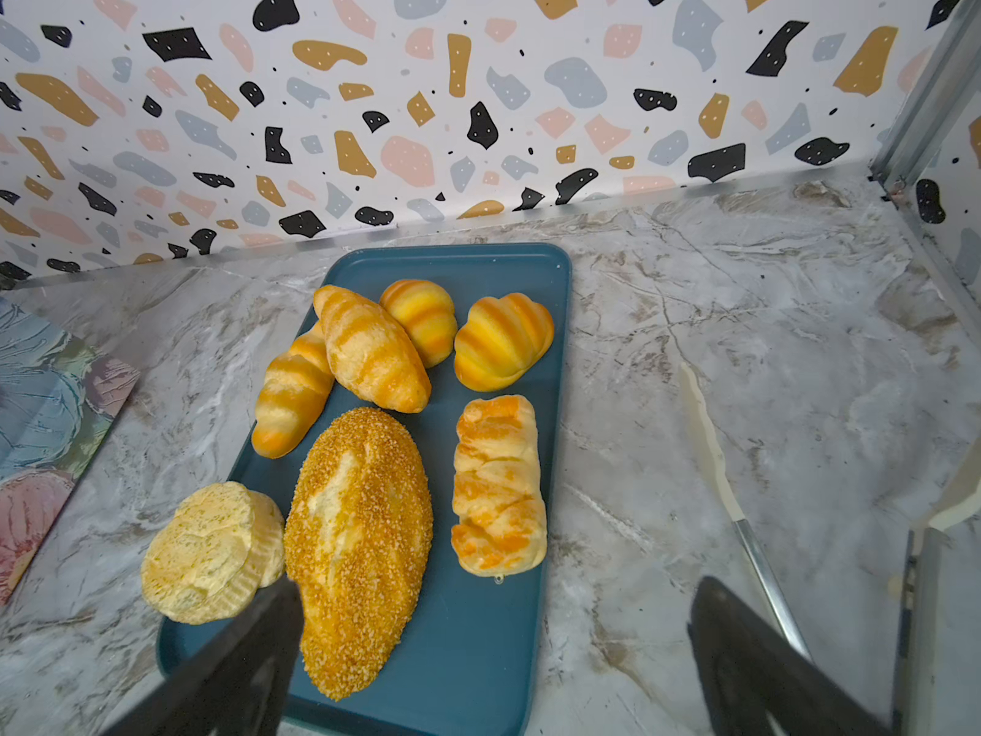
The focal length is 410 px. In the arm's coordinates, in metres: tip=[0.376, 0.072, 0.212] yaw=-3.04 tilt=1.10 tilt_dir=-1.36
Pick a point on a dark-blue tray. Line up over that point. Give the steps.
Dark-blue tray: at (454, 683)
Where the gripper would land: (560, 650)
Error right in the picture ≈ -0.065 m
Error up in the picture ≈ -0.015 m
Picture right, in the arm's axes = (cos(yaw), sin(yaw)) = (cos(-3.04), sin(-3.04)) = (-0.995, -0.101)
Picture up, in the arm's axes = (-sin(yaw), cos(yaw)) = (0.101, -0.995)
Move = error right * picture right + error up * picture up = -0.065 * (-0.995, -0.101) + (-0.015) * (0.101, -0.995) = (0.063, 0.021) m
New position = tip + move = (0.376, 0.072) + (0.063, 0.021) = (0.439, 0.093) m
Distance to move = sqrt(0.063^2 + 0.021^2) = 0.066 m
Lined up before the move (within 0.02 m)? 0.066 >= 0.02, so no
